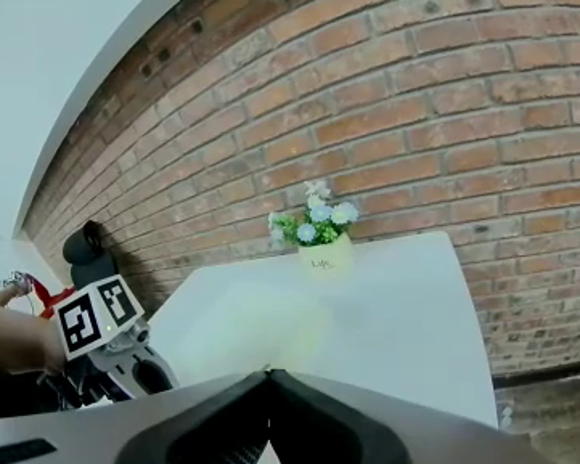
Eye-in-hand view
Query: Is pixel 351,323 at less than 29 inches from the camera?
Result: Yes.
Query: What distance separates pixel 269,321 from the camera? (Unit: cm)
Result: ~48 centimetres.
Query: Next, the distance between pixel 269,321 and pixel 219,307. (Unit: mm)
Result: ~179 millimetres.
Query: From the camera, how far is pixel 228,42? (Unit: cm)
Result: ~46 centimetres.
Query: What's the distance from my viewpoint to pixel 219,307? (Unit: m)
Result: ~0.59 metres.
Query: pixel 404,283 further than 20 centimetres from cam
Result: Yes.
